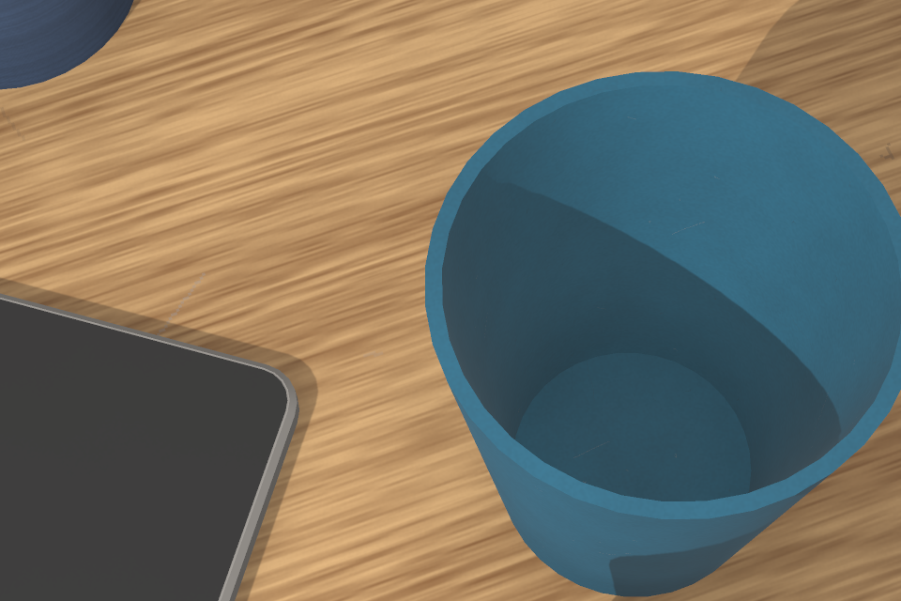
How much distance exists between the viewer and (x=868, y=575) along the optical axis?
1.202 feet

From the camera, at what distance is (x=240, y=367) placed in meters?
0.382

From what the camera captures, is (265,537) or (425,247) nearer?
(265,537)

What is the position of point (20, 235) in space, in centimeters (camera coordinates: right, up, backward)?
(-10.5, 1.6, -40.7)

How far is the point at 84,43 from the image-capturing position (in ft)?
1.385

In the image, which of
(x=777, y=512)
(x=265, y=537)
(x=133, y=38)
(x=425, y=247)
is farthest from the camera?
(x=133, y=38)

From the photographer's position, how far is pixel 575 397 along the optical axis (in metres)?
0.381

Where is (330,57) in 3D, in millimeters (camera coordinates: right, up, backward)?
(-31, 62, -426)

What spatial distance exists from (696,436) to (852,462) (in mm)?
36

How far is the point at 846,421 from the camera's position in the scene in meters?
0.295

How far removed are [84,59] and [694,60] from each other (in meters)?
0.156

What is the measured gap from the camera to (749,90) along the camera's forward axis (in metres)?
0.302

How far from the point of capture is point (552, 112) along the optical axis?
301mm

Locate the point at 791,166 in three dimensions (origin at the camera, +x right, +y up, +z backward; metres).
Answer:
(0.063, 0.025, -0.308)

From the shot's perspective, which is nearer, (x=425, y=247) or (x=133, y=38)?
(x=425, y=247)

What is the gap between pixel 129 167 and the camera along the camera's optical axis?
414mm

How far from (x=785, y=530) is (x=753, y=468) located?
0.016 meters

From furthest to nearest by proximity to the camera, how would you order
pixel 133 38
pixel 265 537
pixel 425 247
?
pixel 133 38
pixel 425 247
pixel 265 537

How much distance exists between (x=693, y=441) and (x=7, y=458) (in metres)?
0.155

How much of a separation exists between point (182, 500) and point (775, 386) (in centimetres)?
13.2

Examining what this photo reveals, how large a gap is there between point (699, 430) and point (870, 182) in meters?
0.099

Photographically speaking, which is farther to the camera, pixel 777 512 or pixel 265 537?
pixel 265 537

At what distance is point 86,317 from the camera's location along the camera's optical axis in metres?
0.390
